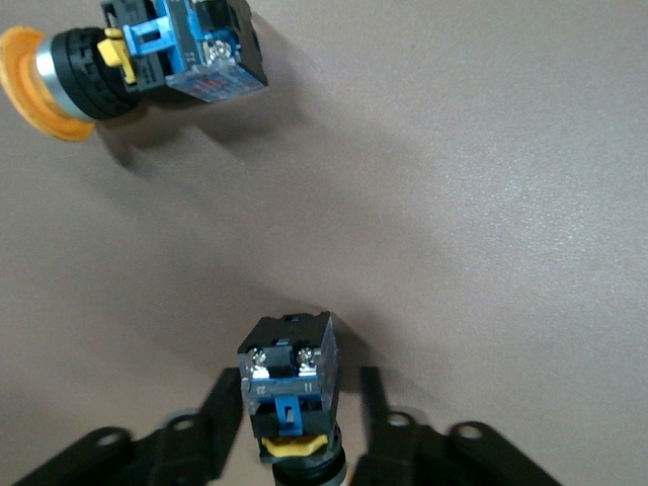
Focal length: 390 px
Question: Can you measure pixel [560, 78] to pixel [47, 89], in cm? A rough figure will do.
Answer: 18 cm or so.

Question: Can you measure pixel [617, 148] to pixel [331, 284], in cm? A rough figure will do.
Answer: 12 cm or so.

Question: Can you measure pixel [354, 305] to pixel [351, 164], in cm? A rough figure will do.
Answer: 6 cm or so.

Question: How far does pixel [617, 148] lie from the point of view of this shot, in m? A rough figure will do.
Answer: Roughly 0.14 m.

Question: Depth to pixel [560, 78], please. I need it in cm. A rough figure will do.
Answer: Looks like 14 cm.

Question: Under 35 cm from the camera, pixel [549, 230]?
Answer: yep

